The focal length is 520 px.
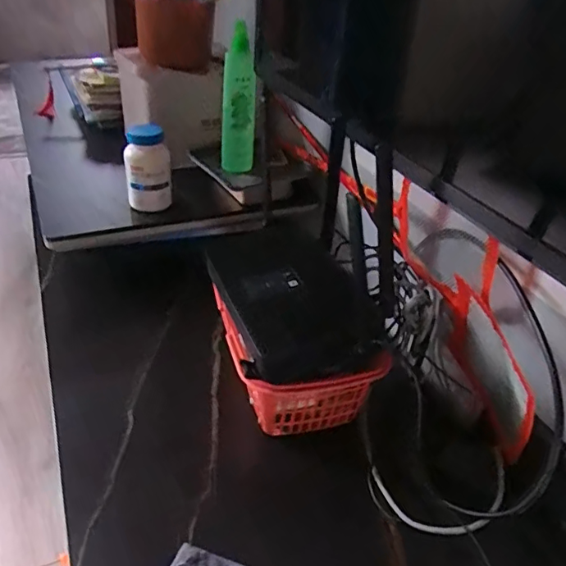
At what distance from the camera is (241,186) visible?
756mm

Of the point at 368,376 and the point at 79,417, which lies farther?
the point at 79,417

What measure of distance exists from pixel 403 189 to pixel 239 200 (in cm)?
26.8

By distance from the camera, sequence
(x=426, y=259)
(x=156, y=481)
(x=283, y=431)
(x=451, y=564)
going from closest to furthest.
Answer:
(x=451, y=564)
(x=283, y=431)
(x=426, y=259)
(x=156, y=481)

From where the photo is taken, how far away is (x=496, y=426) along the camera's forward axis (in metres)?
0.501

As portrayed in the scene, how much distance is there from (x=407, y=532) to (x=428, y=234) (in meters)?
0.303

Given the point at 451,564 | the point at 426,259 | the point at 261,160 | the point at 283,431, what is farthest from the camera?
the point at 261,160

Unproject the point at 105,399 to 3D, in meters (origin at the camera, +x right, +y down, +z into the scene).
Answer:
(-0.196, 0.129, 0.573)

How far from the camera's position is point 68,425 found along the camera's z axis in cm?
55.1

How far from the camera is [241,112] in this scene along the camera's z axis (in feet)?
2.351

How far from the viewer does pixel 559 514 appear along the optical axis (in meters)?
0.428

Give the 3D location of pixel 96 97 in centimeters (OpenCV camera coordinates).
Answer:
(-31.9, -31.7, 88.8)

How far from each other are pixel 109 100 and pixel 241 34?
358 mm

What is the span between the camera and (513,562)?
429 millimetres

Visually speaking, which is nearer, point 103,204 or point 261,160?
point 261,160

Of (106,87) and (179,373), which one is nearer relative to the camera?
(179,373)

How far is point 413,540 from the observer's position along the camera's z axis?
1.465 feet

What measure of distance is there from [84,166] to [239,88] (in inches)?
12.32

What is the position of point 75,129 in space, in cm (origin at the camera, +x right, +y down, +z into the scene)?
(-35.8, -26.5, 89.4)

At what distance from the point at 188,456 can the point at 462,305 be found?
383 mm

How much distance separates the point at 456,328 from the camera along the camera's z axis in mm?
567

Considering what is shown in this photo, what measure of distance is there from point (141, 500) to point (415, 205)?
48.5 centimetres

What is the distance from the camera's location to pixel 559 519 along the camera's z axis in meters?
0.427
